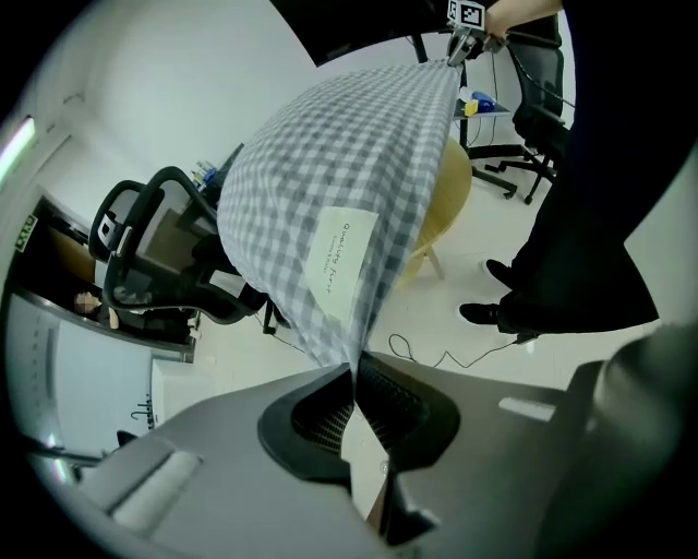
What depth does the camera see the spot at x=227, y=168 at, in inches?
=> roughly 34.9 inches
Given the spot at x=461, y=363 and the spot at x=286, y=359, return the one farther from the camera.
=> the spot at x=286, y=359
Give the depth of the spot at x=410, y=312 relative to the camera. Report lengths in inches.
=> roughly 33.9 inches
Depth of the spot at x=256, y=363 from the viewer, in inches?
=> roughly 44.8 inches
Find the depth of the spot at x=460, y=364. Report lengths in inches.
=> roughly 26.1 inches
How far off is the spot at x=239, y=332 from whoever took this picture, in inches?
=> roughly 52.9 inches
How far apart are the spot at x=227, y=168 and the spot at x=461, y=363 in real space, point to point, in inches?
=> roughly 73.7 inches
